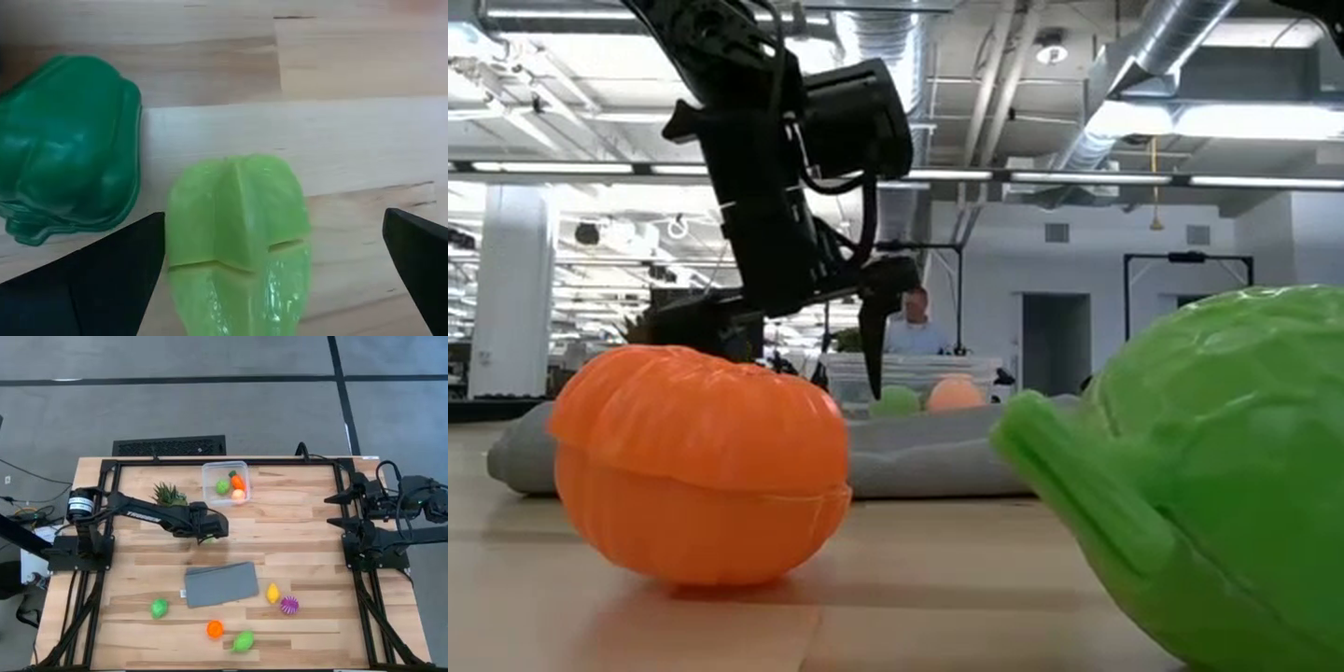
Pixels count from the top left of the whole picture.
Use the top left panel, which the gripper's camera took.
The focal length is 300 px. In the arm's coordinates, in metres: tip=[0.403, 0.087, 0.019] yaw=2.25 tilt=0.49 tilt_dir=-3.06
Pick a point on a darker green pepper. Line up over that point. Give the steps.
Darker green pepper: pixel (51, 145)
Going straight down, the gripper lands at: (274, 223)
Error right in the picture ≈ -0.067 m
Error up in the picture ≈ 0.024 m
Picture right, in the arm's axes = (cos(yaw), sin(yaw)) = (cos(2.25), sin(2.25)) = (-0.628, 0.778)
Picture up, in the arm's axes = (-sin(yaw), cos(yaw)) = (-0.778, -0.628)
Move = error right · picture right + error up · picture up = -0.067 · (-0.628, 0.778) + 0.024 · (-0.778, -0.628) = (0.023, -0.067) m
Goal = tip + move = (0.403, 0.087) + (0.023, -0.067) = (0.426, 0.020) m
Length of the move = √(0.023² + (-0.067)²) = 0.071 m
Lined up before the move (within 0.02 m)? 0.071 ≥ 0.02, so no
